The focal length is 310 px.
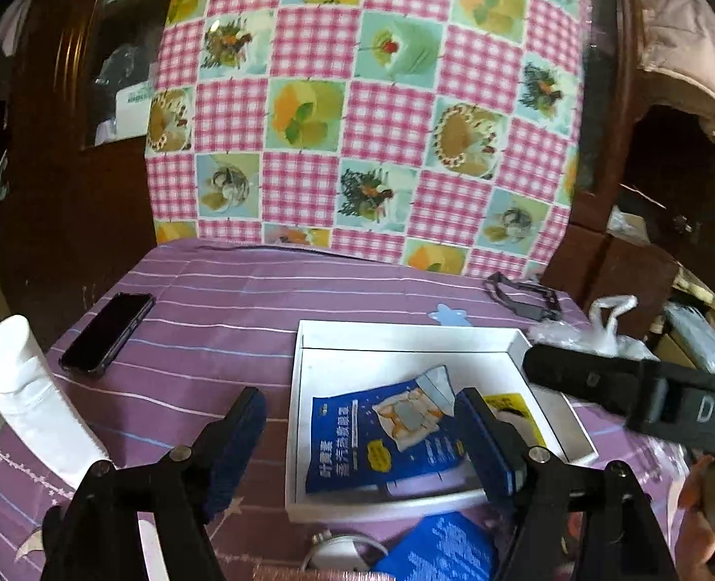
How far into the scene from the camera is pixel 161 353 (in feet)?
0.96

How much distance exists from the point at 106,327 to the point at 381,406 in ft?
1.14

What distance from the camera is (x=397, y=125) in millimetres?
407

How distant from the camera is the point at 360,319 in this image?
39.5cm

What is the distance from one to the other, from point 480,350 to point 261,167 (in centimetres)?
42.1

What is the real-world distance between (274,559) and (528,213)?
579mm

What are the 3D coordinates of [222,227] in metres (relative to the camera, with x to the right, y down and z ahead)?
(-0.240, -0.115, 0.507)

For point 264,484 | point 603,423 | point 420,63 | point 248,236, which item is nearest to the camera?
point 264,484

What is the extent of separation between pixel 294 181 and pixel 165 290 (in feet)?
0.86

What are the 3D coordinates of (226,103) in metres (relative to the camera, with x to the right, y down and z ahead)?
(-0.204, -0.296, 0.389)

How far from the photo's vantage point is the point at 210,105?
15.24 inches

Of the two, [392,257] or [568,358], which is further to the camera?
[392,257]

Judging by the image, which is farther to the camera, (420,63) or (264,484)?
(420,63)

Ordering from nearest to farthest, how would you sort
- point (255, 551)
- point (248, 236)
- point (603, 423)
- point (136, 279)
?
point (255, 551)
point (603, 423)
point (136, 279)
point (248, 236)

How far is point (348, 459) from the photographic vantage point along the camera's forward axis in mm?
204

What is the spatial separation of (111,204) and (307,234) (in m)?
0.44

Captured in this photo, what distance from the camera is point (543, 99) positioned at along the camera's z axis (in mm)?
354

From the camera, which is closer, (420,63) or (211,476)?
(211,476)

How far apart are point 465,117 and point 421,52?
0.12 metres

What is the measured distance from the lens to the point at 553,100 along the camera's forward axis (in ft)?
1.16

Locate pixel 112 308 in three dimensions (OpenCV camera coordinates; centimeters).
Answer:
(-33.9, 1.9, 32.8)

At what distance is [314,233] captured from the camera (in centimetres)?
51.6

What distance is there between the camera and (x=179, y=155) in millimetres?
429
